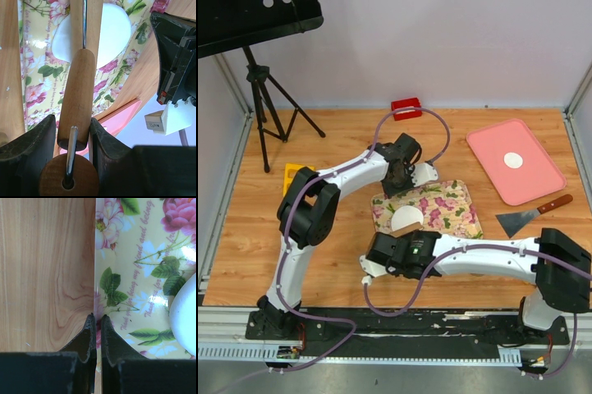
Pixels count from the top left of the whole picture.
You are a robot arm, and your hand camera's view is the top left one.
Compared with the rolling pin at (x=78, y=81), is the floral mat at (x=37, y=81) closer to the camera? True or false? False.
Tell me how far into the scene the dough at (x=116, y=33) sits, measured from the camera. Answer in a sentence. The distance from the camera to the dough at (x=116, y=33) is 236 millimetres.
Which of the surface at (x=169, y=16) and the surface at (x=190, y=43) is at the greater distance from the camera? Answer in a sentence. Comparing how far the surface at (x=169, y=16) and the surface at (x=190, y=43) are from the camera, the farther is the surface at (x=169, y=16).
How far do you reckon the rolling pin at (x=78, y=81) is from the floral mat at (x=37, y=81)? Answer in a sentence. In the real scene, the rolling pin at (x=78, y=81) and the floral mat at (x=37, y=81) are separated by 99 millimetres, point to point.
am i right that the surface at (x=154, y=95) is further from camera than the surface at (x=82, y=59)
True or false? True.
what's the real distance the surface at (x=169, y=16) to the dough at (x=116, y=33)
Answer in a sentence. A string stretched from the surface at (x=169, y=16) to the dough at (x=116, y=33) would measure 73 millimetres.
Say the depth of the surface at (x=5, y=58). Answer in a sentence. The distance from the camera to the surface at (x=5, y=58) comes out to 168 millimetres.
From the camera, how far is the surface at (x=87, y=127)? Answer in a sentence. From the lens, the surface at (x=87, y=127) is about 127 millimetres away.
